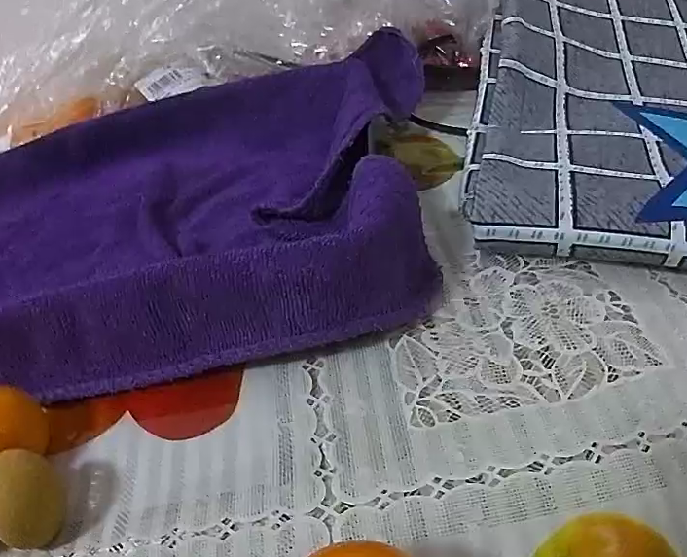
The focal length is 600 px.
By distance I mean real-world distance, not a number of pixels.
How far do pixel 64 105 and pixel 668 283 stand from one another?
1.376ft

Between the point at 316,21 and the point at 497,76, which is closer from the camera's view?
the point at 497,76

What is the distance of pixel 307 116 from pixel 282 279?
0.590ft

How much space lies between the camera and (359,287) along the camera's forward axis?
0.569 ft

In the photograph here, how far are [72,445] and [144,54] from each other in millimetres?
332

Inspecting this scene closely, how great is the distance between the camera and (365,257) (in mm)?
172

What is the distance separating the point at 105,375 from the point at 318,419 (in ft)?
0.241

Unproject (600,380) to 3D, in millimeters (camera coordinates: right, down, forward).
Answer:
(73, 26, 157)

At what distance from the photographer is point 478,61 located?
1.109 ft

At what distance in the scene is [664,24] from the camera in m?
0.306

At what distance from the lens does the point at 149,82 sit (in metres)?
0.387

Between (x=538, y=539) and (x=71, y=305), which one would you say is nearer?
(x=538, y=539)

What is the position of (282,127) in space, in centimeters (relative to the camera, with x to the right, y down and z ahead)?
(-3.4, -8.6, 33.0)

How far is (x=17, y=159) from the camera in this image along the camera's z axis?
35.6 cm

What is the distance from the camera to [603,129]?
0.250 meters

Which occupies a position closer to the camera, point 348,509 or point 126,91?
point 348,509

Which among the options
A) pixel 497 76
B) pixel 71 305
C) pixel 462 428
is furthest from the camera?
pixel 497 76

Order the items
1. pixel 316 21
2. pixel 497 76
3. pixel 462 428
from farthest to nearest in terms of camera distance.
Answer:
pixel 316 21 > pixel 497 76 > pixel 462 428

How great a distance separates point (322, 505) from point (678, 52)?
315 mm

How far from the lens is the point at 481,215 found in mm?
204

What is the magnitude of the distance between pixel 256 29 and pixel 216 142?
4.15 inches

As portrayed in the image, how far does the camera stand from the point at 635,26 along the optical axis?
30.9cm

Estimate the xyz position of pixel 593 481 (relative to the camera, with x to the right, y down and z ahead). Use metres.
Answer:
(0.062, 0.047, 0.132)
